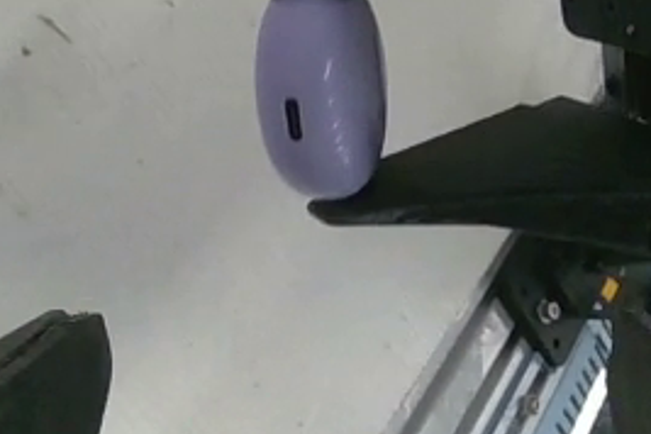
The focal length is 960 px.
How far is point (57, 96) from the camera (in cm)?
36.0
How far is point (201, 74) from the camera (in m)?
0.408
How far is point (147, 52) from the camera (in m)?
0.391
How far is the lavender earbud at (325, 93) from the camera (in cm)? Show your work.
Actual span: about 2.6 cm
Edge pixels: (256, 96), (383, 92)
Apparent span = sqrt((383 - 256)^2 + (96 - 92)^2) = 127 px
Distance from the camera = focal length * actual span / apparent span = 960 * 2.6 / 127 = 19.7 cm
